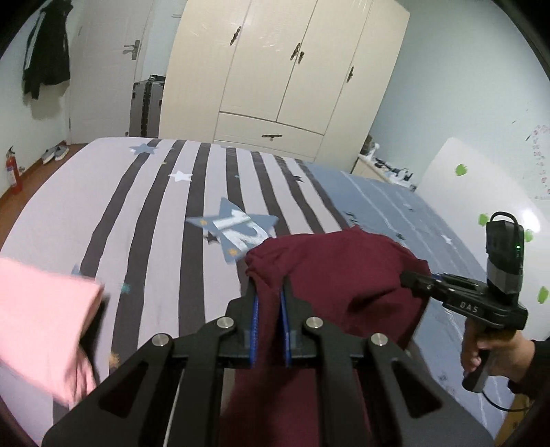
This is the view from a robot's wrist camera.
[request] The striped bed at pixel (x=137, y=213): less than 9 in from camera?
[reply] no
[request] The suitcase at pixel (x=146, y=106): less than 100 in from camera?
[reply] yes
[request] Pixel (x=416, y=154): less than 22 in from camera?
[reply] no
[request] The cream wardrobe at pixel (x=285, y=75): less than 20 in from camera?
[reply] no
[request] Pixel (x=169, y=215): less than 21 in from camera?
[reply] yes
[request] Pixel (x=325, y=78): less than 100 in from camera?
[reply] yes
